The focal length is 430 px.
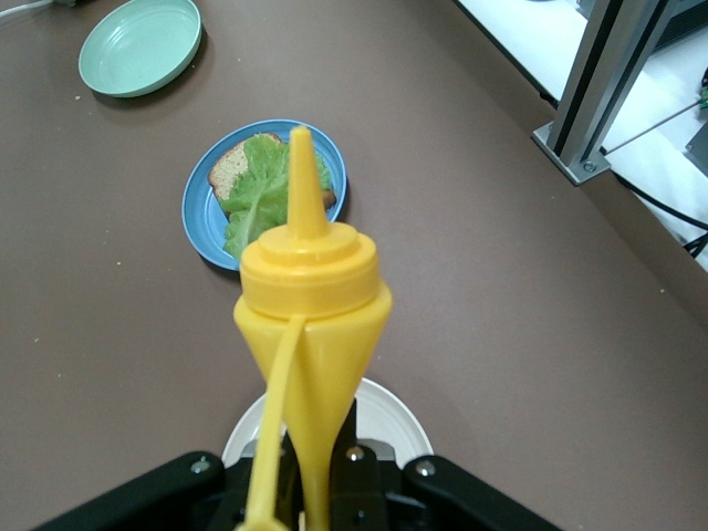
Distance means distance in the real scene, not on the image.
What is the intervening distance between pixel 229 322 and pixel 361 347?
38.1 centimetres

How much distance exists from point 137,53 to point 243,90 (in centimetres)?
20.6

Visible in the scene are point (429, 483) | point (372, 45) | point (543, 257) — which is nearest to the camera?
point (429, 483)

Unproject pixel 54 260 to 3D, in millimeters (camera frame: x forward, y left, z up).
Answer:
(541, 385, 9)

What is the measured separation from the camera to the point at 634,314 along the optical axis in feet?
1.282

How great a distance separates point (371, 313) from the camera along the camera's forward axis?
0.111m

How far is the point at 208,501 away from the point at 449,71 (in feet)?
1.787

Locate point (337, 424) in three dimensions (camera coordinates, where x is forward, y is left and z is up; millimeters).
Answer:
(118, 5, -43)

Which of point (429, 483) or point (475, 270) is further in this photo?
point (475, 270)

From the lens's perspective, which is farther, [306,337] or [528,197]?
[528,197]

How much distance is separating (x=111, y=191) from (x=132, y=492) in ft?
1.838

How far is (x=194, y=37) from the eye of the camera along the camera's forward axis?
620 mm

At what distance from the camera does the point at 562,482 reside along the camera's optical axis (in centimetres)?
35.5

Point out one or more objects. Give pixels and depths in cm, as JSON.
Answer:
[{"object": "mint-green plate", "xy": [142, 47], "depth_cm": 64.8}, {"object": "green lettuce leaf", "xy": [261, 199], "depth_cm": 45.5}, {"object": "thin yellow tether", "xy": [274, 431], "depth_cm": 8.9}, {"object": "bread slice", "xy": [231, 172], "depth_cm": 50.3}, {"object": "beige plate", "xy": [386, 427], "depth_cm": 38.4}, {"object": "brown bench", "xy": [465, 245], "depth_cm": 44.6}]

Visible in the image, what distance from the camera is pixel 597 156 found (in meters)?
0.443

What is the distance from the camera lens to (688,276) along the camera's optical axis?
1.294 feet

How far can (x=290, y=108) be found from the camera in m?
0.556

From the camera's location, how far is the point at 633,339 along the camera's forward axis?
15.10 inches
